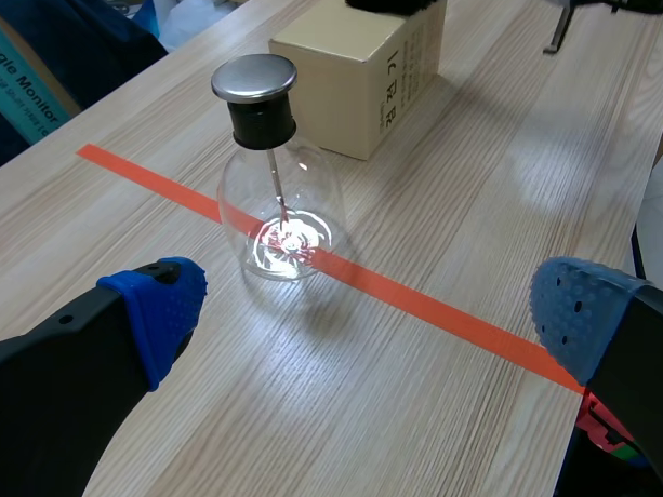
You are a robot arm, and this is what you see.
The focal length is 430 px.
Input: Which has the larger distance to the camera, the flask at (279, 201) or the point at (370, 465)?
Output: The flask at (279, 201).
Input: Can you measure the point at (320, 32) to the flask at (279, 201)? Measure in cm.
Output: 17.2 centimeters.
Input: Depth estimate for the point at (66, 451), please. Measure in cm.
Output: 7.1 centimeters.
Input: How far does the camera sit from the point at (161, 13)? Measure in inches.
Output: 85.8 inches.
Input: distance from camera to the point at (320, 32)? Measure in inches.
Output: 14.4 inches.
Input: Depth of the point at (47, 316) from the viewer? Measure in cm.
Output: 34.3 centimeters.
